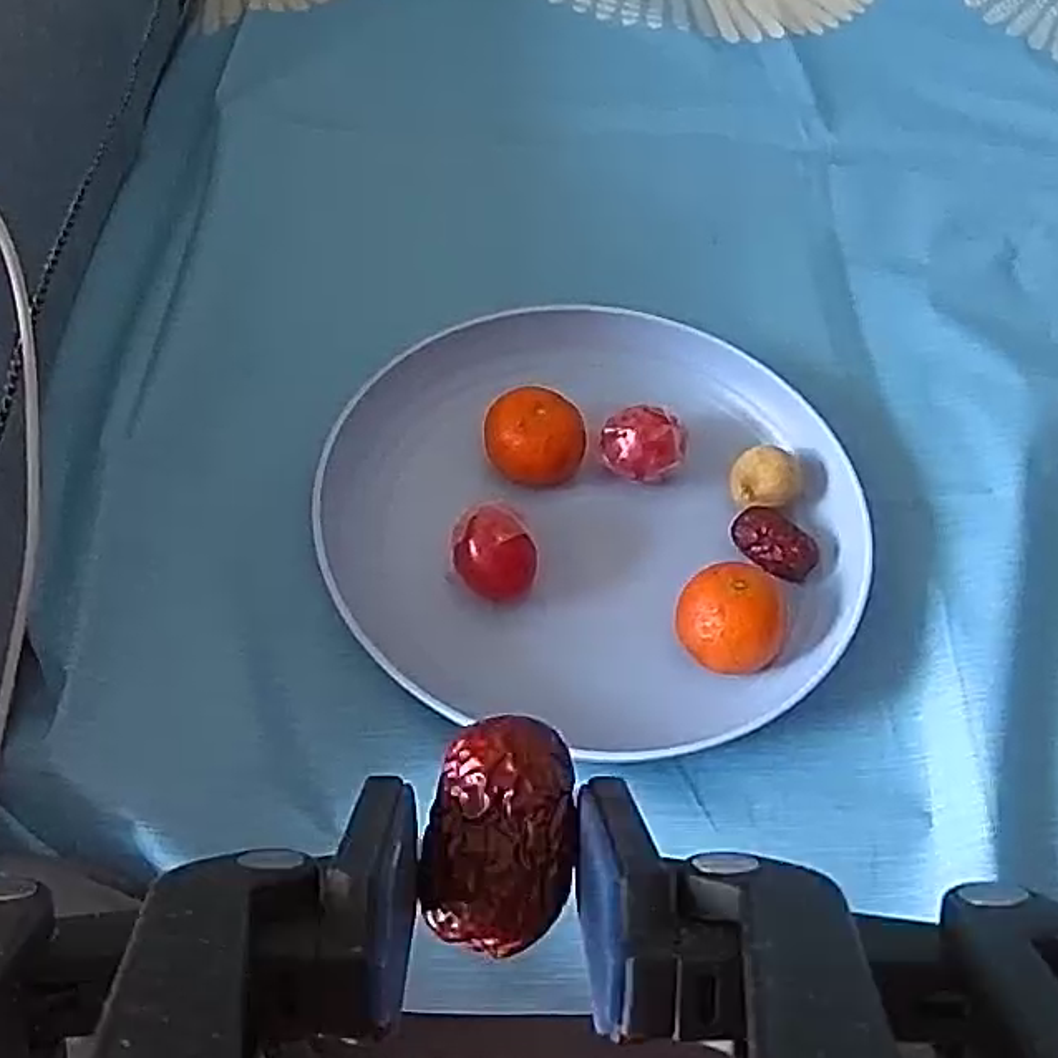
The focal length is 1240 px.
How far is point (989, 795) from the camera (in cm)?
38.6
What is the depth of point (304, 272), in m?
0.521
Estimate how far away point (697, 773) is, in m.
0.399
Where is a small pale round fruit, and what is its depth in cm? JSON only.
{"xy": [763, 481], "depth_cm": 44.9}
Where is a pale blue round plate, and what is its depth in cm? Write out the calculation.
Position in the image: (587, 654)
Endpoints: (323, 449), (863, 608)
Apparent size = √((863 − 323)² + (608 − 449)²) = 563 px
Real size ≈ 20.1 cm
Distance = focal length × real size ÷ apparent size = 1240 × 20.1 ÷ 563 = 44.3 cm
